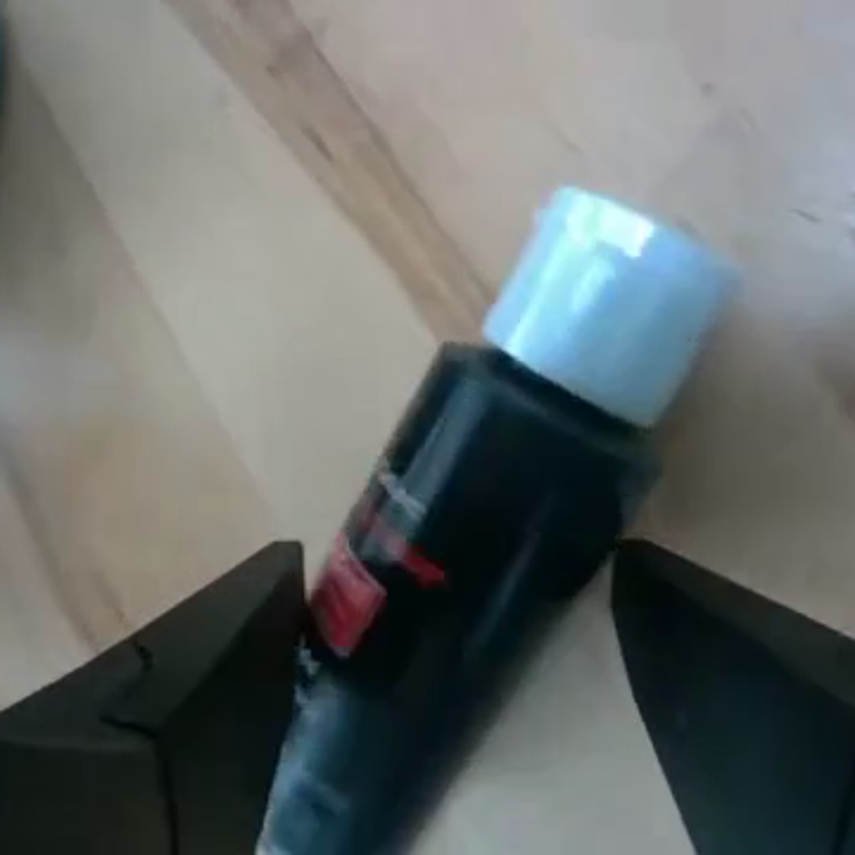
### Viewed upside down, would the white cap located at column 616, row 288 look lower in the photo than the black bottle located at column 516, row 471?
yes

### To slide the white cap located at column 616, row 288 to the nearest side edge of the photo, which way should it move, left or right?
right

